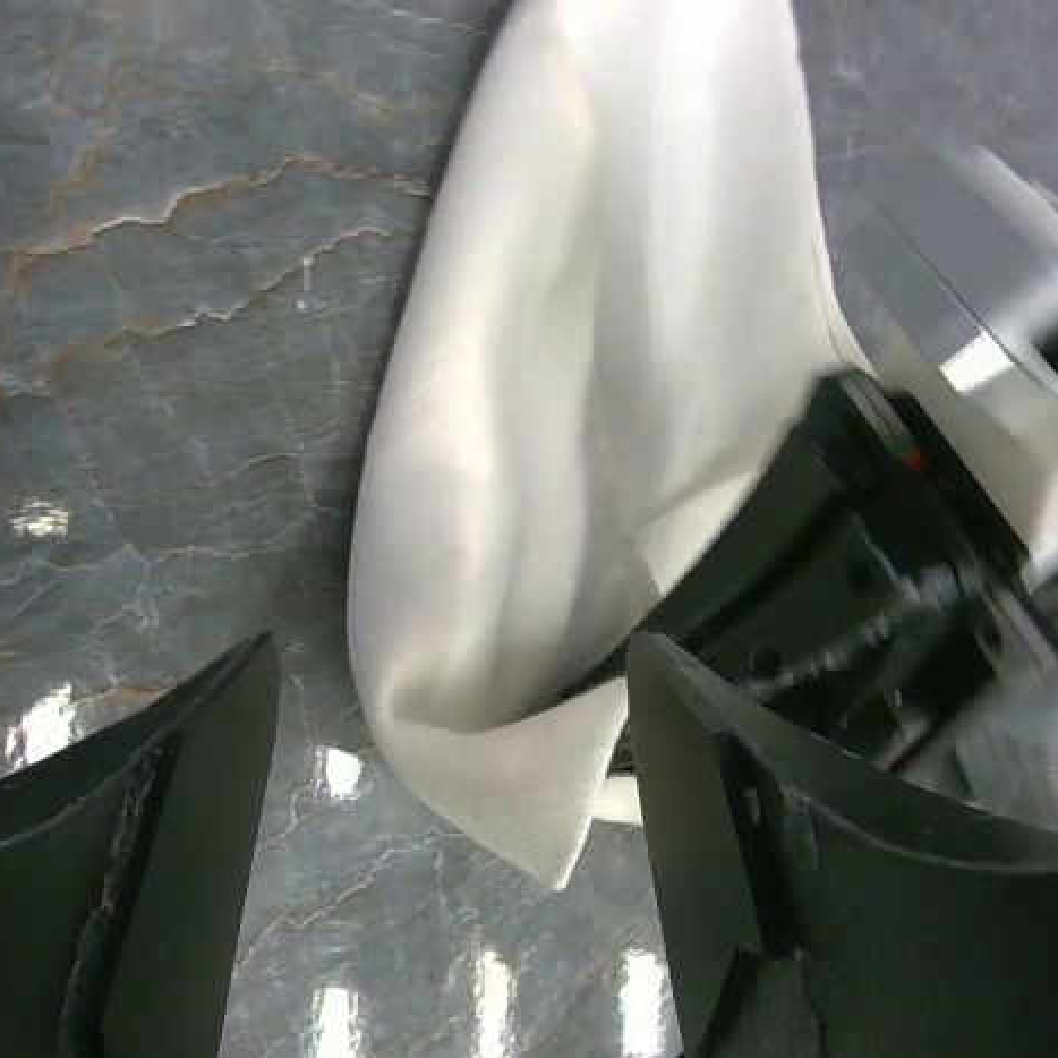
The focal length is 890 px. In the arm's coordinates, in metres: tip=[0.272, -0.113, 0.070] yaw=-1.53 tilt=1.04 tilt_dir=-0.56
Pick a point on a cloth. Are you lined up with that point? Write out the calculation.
Cloth: pixel (621, 327)
Going straight down, the gripper lands at: (254, 614)
Offset right in the image ~ 0.122 m
Offset up in the image ~ 0.074 m
Image right, in the arm's axes = (cos(yaw), sin(yaw)) = (cos(-1.53), sin(-1.53)) = (0.041, -0.999)
Image up, in the arm's axes = (-sin(yaw), cos(yaw)) = (0.999, 0.041)
Move = offset right * image right + offset up * image up = 0.122 * (0.041, -0.999) + 0.074 * (0.999, 0.041) = (0.079, -0.119) m
Goal = tip + move = (0.272, -0.113) + (0.079, -0.119) = (0.351, -0.232) m
Length of the move = sqrt(0.079**2 + (-0.119)**2) = 0.143 m
Lined up (within 0.02 m)? 0.143 >= 0.02, so no
